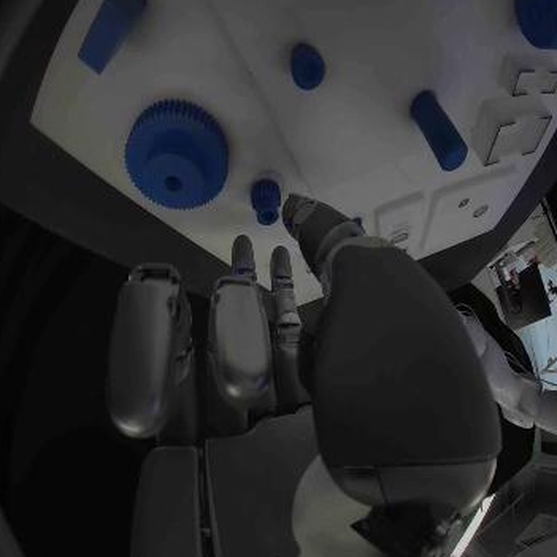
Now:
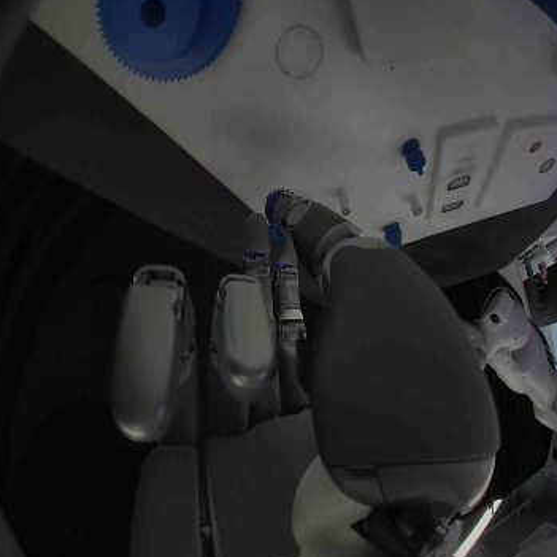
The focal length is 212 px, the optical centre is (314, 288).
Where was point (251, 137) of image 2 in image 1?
[237, 232]
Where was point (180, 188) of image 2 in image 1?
[183, 261]
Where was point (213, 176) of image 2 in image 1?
[209, 254]
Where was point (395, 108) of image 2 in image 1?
[339, 204]
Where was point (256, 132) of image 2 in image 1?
[240, 229]
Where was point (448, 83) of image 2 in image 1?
[377, 181]
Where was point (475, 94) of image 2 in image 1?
[402, 182]
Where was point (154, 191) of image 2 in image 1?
[163, 263]
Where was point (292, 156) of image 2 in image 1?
[267, 240]
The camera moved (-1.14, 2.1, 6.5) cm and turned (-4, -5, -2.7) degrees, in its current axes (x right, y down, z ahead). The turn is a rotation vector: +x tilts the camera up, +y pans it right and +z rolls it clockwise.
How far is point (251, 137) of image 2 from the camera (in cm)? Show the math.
In image 1: (237, 232)
Lens distortion: too large to triangulate
Estimated depth ≈ 11.9 cm
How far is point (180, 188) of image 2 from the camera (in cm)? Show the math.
In image 1: (183, 261)
Lens distortion: too large to triangulate
Estimated depth ≈ 14.3 cm
